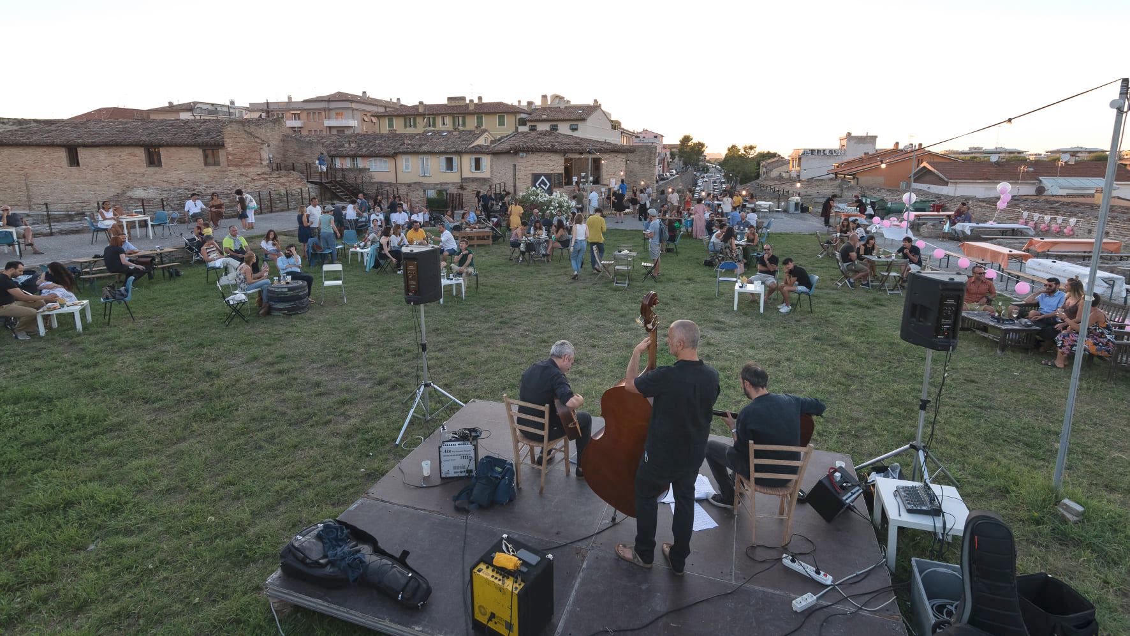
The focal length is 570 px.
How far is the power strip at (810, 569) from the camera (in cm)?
383.4
